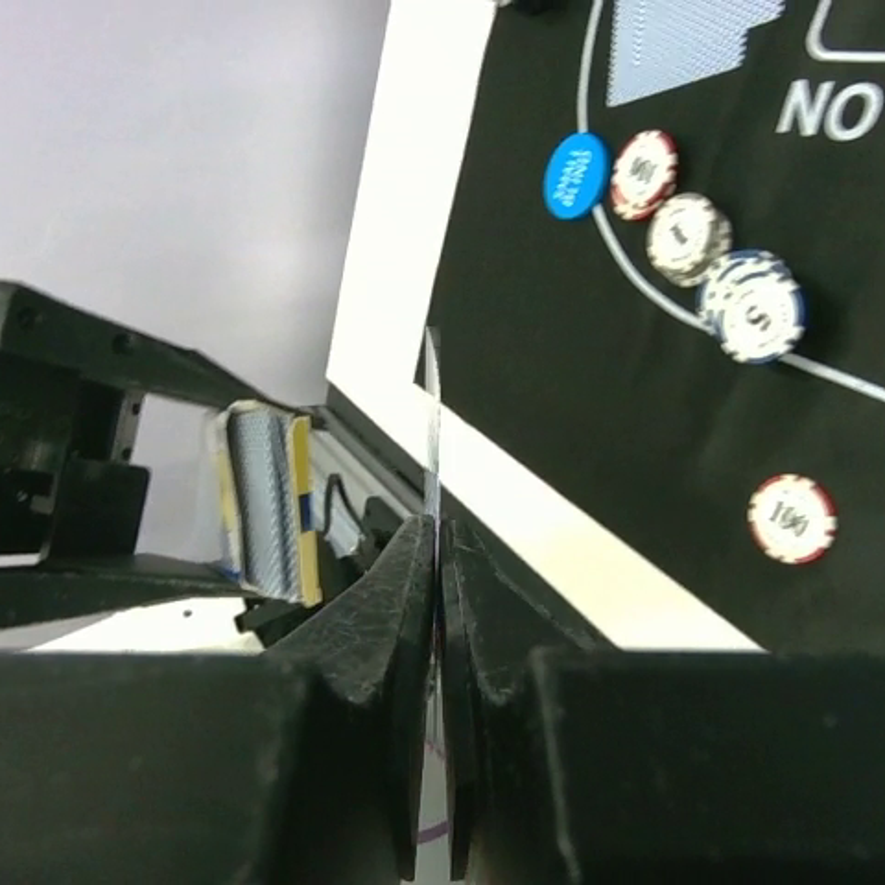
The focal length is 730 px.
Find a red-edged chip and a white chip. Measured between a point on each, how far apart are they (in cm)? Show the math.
Red-edged chip: at (642, 174), depth: about 38.7 cm
White chip: at (790, 515), depth: about 32.6 cm
Gap in the image plane: about 18.3 cm
Depth gap = 38.7 - 32.6 = 6.1 cm
Distance = sqrt(gap in the image plane^2 + depth gap^2) = sqrt(18.3^2 + 6.1^2) = 19.3 cm
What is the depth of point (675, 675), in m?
0.034
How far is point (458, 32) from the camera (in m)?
0.544
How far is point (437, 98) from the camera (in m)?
0.570
